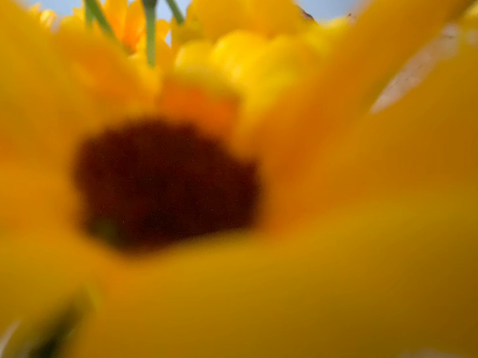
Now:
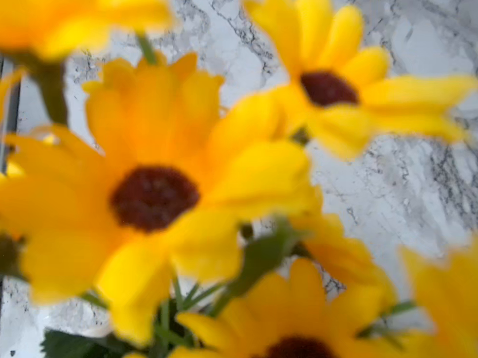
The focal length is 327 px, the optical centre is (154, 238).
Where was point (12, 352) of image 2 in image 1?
out of view
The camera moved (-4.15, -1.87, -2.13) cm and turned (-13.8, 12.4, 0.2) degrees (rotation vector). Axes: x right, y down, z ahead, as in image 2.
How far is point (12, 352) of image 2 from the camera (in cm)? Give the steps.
Same point in image 1: out of view, so can't triangulate
Depth ~ 19.1 cm
